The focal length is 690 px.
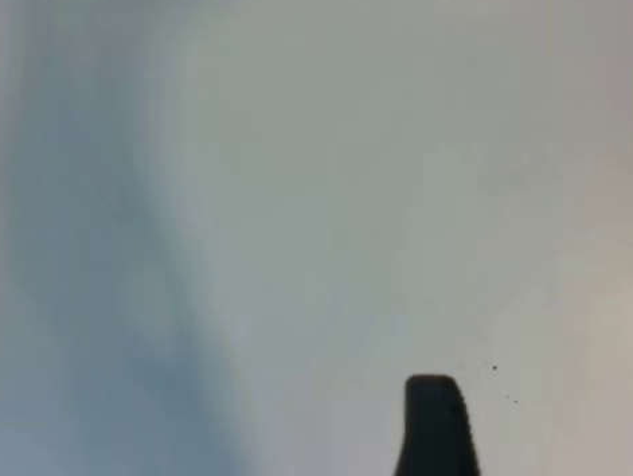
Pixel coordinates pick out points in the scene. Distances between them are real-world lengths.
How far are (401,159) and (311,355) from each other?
98 mm

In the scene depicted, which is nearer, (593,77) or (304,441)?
(593,77)

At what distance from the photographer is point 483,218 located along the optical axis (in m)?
0.275

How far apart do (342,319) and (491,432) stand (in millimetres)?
83

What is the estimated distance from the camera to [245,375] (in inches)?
12.55

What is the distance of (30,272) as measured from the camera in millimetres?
312

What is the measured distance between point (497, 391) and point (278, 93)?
0.157 meters

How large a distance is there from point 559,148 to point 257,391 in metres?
0.168

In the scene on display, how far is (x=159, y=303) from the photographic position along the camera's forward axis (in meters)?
0.310

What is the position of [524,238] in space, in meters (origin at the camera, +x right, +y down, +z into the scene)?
(0.082, 0.000, 0.276)

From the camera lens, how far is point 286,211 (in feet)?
0.933

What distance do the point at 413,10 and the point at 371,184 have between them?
6.9 centimetres

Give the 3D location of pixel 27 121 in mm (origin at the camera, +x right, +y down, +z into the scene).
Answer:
(-118, -48, 282)

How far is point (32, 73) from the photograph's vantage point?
0.273 m

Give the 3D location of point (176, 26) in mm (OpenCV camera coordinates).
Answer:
(-53, -80, 258)

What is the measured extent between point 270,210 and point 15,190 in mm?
110

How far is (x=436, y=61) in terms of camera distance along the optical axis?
25.3 cm

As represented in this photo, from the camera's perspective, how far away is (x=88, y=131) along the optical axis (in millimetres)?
280

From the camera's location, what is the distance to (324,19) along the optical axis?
25.1 centimetres
